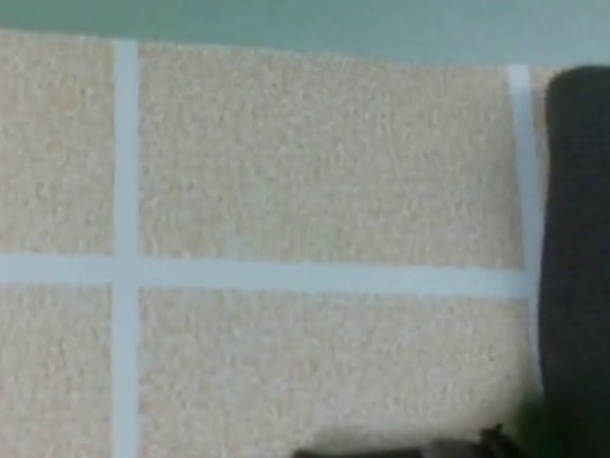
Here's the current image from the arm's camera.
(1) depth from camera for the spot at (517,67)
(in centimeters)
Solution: 13.7 cm.
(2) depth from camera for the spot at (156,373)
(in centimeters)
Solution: 11.9 cm.
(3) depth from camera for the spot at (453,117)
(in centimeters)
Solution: 13.4 cm.
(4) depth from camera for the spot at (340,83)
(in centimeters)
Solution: 13.2 cm.
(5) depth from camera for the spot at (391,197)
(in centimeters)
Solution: 13.0 cm.
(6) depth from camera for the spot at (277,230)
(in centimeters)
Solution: 12.6 cm.
